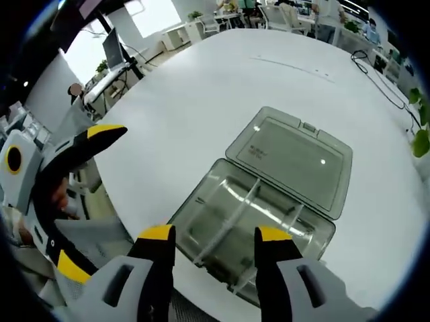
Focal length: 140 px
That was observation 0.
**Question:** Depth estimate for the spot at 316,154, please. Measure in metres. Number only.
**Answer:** 0.158

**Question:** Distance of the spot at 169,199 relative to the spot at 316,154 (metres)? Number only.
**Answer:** 0.229

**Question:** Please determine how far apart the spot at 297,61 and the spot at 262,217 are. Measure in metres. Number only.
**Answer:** 0.473

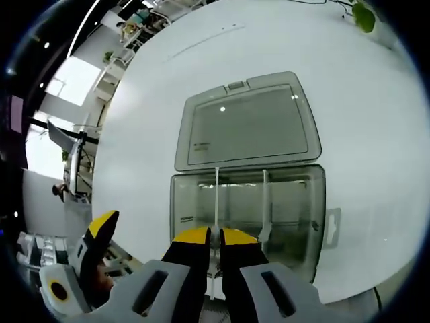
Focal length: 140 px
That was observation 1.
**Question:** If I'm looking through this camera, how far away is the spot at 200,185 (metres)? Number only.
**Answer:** 0.197

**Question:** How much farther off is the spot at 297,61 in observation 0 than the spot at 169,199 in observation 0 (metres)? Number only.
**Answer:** 0.096

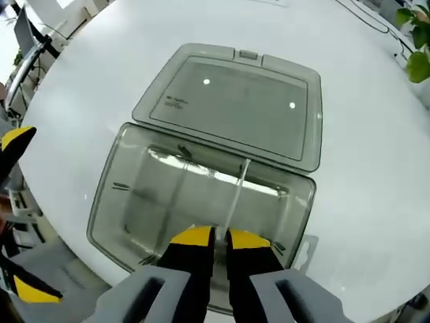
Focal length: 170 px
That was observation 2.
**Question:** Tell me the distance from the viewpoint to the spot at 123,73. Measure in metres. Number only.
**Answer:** 0.208

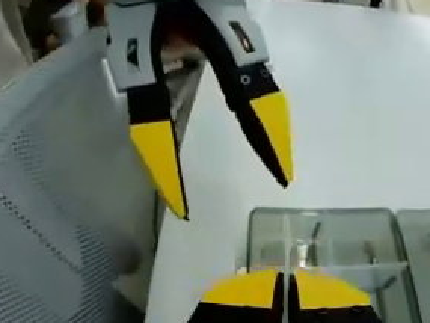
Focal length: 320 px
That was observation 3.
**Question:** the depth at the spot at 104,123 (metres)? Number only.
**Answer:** 0.289

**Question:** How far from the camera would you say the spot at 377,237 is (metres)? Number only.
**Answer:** 0.243

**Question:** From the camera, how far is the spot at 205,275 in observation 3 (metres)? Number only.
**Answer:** 0.257

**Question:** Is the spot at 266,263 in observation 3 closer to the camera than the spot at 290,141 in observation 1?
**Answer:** No

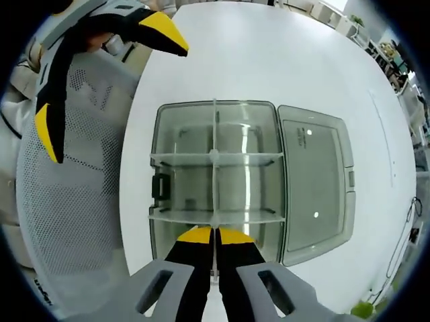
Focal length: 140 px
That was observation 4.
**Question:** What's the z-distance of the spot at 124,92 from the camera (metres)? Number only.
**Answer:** 0.192

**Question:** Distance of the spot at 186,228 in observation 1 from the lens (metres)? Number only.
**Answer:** 0.173

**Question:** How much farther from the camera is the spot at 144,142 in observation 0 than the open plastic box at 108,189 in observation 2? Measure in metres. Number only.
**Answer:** 0.167

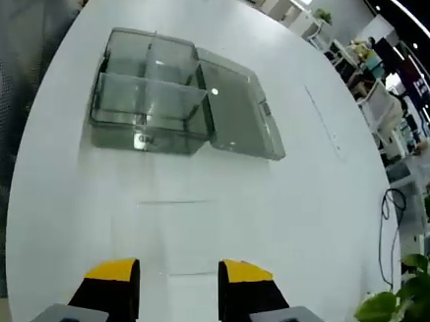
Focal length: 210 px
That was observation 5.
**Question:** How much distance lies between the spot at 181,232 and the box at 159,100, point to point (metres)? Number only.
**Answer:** 0.140

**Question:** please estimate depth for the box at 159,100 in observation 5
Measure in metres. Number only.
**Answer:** 0.212

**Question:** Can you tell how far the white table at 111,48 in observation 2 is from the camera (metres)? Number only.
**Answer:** 0.239

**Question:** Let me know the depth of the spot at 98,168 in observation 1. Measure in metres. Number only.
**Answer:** 0.460

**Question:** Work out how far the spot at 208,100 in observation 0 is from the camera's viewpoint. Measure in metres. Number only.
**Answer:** 0.298

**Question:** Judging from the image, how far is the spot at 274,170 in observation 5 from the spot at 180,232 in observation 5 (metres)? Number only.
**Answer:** 0.167

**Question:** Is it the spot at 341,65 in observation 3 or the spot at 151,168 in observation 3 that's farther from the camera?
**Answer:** spot at 341,65 in observation 3

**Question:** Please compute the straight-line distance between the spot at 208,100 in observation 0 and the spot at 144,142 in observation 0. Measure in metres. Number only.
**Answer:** 0.173

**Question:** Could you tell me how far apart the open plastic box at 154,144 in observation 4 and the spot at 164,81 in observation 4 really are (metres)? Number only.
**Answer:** 0.139

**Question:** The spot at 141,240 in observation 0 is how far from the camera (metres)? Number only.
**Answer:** 0.074

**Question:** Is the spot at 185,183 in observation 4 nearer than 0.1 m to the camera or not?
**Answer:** No

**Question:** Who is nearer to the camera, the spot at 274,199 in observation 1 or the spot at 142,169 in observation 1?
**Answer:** spot at 274,199 in observation 1

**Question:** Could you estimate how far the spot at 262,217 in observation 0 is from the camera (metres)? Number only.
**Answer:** 0.166

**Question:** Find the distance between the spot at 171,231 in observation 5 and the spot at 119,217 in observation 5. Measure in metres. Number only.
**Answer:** 0.051

